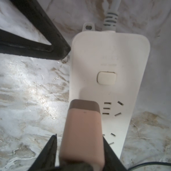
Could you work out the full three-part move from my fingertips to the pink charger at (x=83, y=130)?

It's 0.004 metres right, 0.034 metres up and 0.018 metres back.

